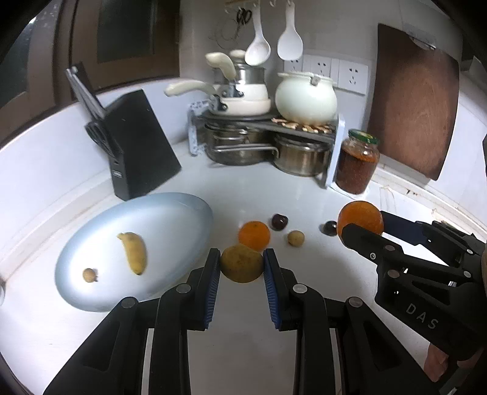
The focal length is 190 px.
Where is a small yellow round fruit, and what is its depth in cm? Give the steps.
Position in the image: (240, 263)
Opposite edges: (221, 254), (260, 274)
Size in the image = sqrt((260 - 221)**2 + (274 - 254)**2) = 44 px
Physical size ~ 2.7 cm
Distance = focal length * physical size / size in the image = 190 * 2.7 / 44 = 11.7 cm
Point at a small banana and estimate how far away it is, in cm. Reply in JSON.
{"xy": [134, 246], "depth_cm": 24.3}
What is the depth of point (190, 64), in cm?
45.1
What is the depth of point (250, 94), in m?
0.403
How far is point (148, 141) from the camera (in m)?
0.344
